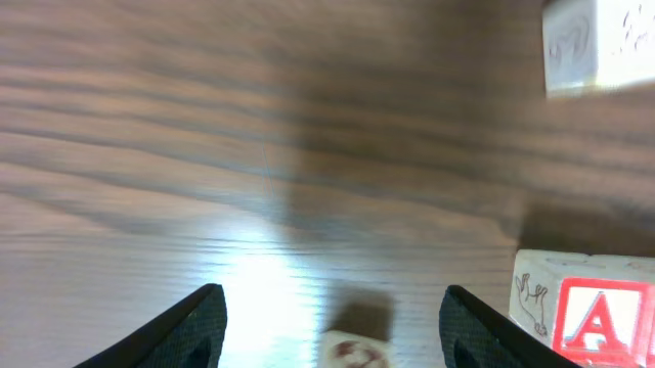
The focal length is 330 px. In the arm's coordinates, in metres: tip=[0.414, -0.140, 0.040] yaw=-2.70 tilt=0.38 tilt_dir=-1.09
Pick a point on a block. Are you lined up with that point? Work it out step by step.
Block: pixel (599, 31)
Spot straight below the gripper: (329, 254)
Offset right in the picture: about 0.084 m
Offset up in the picture: about 0.082 m
Picture right, in the arm's axes = (cos(yaw), sin(yaw)) = (cos(-2.70), sin(-2.70)) = (-0.904, -0.427)
Picture up, in the arm's axes = (-sin(yaw), cos(yaw)) = (0.427, -0.904)
Move = offset right * picture right + offset up * picture up = 0.084 * (-0.904, -0.427) + 0.082 * (0.427, -0.904) = (-0.041, -0.110) m
Target = tip + move = (0.414, -0.140) + (-0.041, -0.110) = (0.373, -0.250) m
Distance to move = sqrt((-0.041)^2 + (-0.110)^2) = 0.117 m
Lined up (within 0.02 m)? 0.117 >= 0.02, so no
